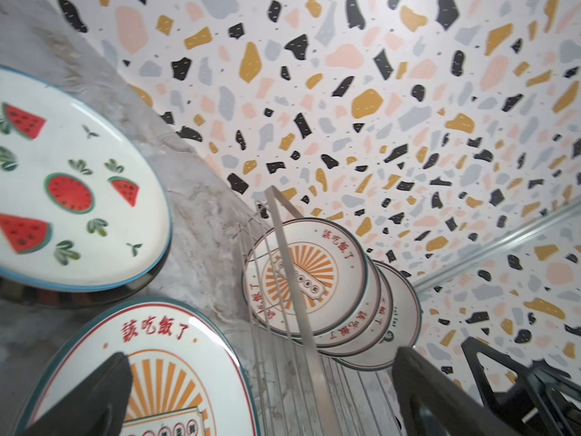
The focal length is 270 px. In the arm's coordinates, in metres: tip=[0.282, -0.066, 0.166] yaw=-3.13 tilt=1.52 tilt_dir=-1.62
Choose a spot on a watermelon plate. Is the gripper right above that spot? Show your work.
Watermelon plate: pixel (7, 170)
Where the gripper would land: below the image
Gap right in the image ≈ -0.131 m
Gap up in the image ≈ 0.141 m
Image right, in the arm's axes = (cos(yaw), sin(yaw)) = (cos(-3.13), sin(-3.13)) = (-1.000, -0.012)
Image up, in the arm's axes = (-sin(yaw), cos(yaw)) = (0.012, -1.000)
Move = gap right · image right + gap up · image up = -0.131 · (-1.000, -0.012) + 0.141 · (0.012, -1.000) = (0.133, -0.139) m
Goal = tip + move = (0.282, -0.066) + (0.133, -0.139) = (0.415, -0.205) m
Length of the move = √(0.133² + (-0.139)²) = 0.192 m
Lined up (within 0.02 m)? 0.192 ≥ 0.02, so no
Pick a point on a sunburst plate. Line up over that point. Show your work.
Sunburst plate: pixel (173, 356)
Where the gripper would land: below the image
Gap right in the image ≈ 0.056 m
Gap up in the image ≈ 0.091 m
Image right, in the arm's axes = (cos(yaw), sin(yaw)) = (cos(-3.13), sin(-3.13)) = (-1.000, -0.012)
Image up, in the arm's axes = (-sin(yaw), cos(yaw)) = (0.012, -1.000)
Move = gap right · image right + gap up · image up = 0.056 · (-1.000, -0.012) + 0.091 · (0.012, -1.000) = (-0.055, -0.092) m
Goal = tip + move = (0.282, -0.066) + (-0.055, -0.092) = (0.227, -0.158) m
Length of the move = √((-0.055)² + (-0.092)²) = 0.107 m
Lined up before moving (within 0.02 m)? 0.107 ≥ 0.02, so no
